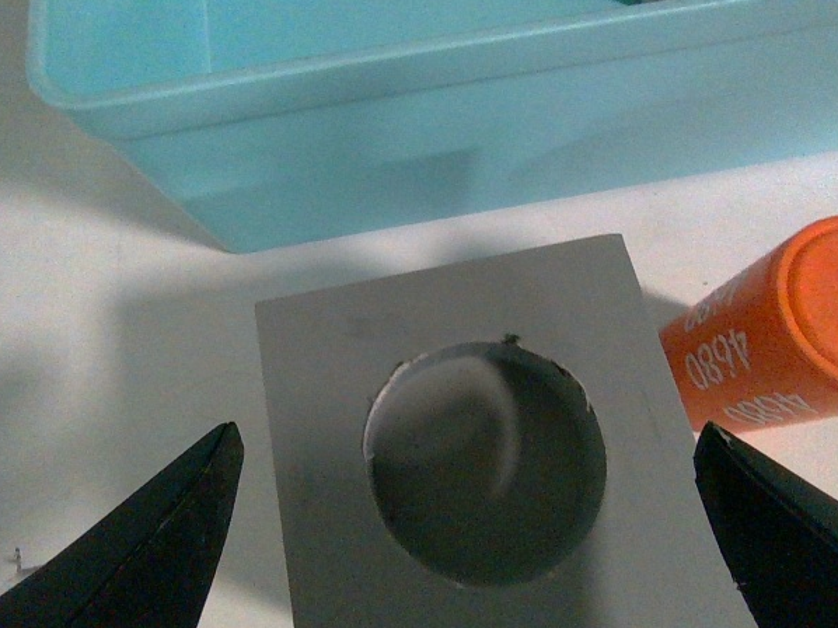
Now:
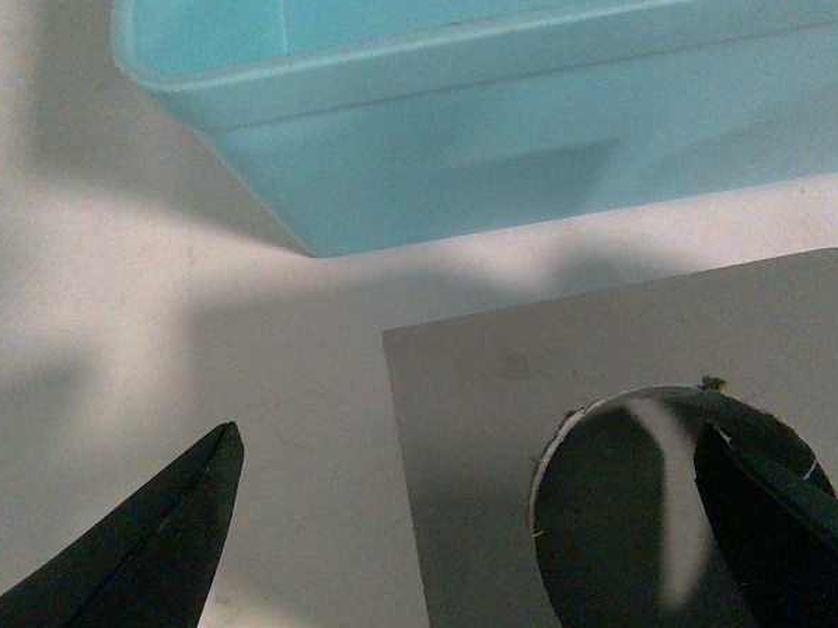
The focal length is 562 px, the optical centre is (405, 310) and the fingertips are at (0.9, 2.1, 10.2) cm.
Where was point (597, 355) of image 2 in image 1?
[424, 318]
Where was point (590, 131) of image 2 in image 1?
[454, 141]
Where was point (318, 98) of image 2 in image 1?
[207, 115]
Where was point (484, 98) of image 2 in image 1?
[355, 114]
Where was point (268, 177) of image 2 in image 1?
[176, 181]
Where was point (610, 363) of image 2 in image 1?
[433, 324]
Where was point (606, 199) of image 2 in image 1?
[486, 200]
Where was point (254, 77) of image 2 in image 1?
[146, 99]
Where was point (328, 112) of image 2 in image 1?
[220, 125]
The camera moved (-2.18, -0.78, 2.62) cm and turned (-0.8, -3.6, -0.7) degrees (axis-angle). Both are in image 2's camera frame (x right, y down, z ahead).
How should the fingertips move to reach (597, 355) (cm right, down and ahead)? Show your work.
In image 1: (424, 318)
Lens distortion: small
Corrected for the turn = (424, 318) rotated by (0.8, 3.6, 0.7) degrees = (459, 311)
Parallax in x = 459 - 597 = -138 px
Pixels from centre = 459 - 405 = 54 px
Depth = (focal length × move right - pixels from centre × move ahead) / parallax = (562 × (-2.18) - 54 × 2.62) / (-138) = (-1225.16 - 141.48) / (-138) = -1366.64 / (-138) = 9.9 cm
Right of the camera = (x - centre x) × depth / focal length = (597 - 405) × 9.9 / 562 = 3.4 cm
Down from the camera = (y - centre y) × depth / focal length = (355 - 310) × 9.9 / 562 = 0.8 cm
Offset = (right, down, depth) - fingertips = (3.4, 0.8, 9.9) - (0.9, 2.1, 10.2) = (2.5, -1.3, -0.3) cm
If I closed now, would that point be between the fingertips? maybe
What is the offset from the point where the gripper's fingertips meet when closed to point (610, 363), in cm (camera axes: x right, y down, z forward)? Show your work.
In image 1: (433, 324)
Lens distortion: small
Corrected for the turn = (433, 324) rotated by (0.8, 3.6, 0.7) degrees = (468, 317)
Parallax in x = 468 - 610 = -142 px
Pixels from centre = 468 - 405 = 63 px
Depth = (focal length × move right - pixels from centre × move ahead) / parallax = (562 × (-2.18) - 63 × 2.62) / (-142) = (-1225.16 - 165.06) / (-142) = -1390.22 / (-142) = 9.8 cm
Right of the camera = (x - centre x) × depth / focal length = (610 - 405) × 9.8 / 562 = 3.6 cm
Down from the camera = (y - centre y) × depth / focal length = (363 - 310) × 9.8 / 562 = 0.9 cm
Offset = (right, down, depth) - fingertips = (3.6, 0.9, 9.8) - (0.9, 2.1, 10.2) = (2.7, -1.2, -0.4) cm
If I closed now, would that point be between the fingertips? maybe
